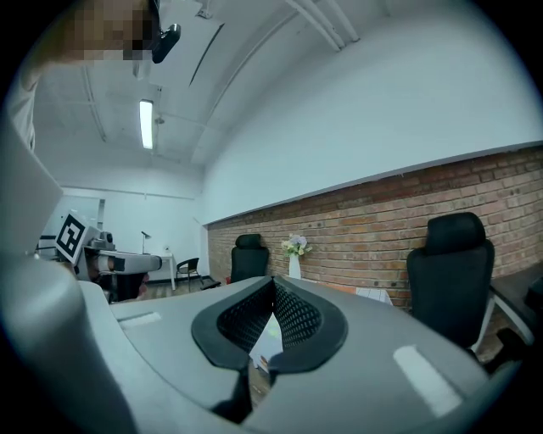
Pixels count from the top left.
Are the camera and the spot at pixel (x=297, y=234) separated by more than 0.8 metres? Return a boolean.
True

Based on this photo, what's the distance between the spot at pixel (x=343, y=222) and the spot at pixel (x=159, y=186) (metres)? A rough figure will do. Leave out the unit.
3.80

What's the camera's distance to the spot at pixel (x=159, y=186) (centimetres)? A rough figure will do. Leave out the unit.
253

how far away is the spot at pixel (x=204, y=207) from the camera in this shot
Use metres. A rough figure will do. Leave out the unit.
2.88

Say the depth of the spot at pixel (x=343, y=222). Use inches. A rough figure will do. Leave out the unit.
32

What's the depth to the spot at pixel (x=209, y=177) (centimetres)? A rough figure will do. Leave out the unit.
278

